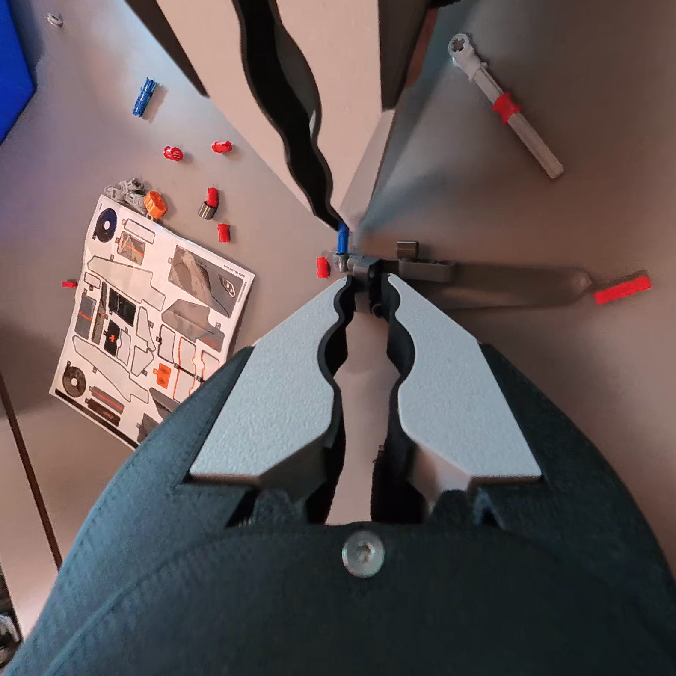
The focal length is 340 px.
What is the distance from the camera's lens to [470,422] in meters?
0.072

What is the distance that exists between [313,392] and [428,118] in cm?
12.1

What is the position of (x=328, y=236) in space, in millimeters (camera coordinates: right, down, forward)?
(-4, -50, 165)

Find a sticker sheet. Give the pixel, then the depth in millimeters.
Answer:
(152, 326), 235 millimeters

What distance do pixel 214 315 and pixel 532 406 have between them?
0.580 feet

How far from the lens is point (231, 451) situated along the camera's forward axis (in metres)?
0.071

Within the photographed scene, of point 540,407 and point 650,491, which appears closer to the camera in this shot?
point 540,407

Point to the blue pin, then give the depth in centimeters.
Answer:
[342,239], 15.3 centimeters

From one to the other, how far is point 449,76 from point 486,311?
9.4 centimetres

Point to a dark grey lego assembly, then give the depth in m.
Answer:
(427, 271), 0.135 m

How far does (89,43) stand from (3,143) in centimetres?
15.3

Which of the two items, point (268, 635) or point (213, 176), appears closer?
point (268, 635)

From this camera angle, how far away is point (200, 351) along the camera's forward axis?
21.8 cm

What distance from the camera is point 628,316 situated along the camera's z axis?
10.8 cm

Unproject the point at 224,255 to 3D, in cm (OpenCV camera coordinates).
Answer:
(-6.4, -4.9, 20.3)

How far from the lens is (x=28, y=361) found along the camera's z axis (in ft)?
1.168

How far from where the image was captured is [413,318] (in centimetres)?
10.3

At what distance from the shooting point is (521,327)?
0.416 ft

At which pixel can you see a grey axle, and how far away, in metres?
(505,105), 0.111 metres

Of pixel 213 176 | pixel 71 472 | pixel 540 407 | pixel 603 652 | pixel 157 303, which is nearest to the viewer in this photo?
pixel 603 652

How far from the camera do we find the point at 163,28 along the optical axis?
0.093 meters
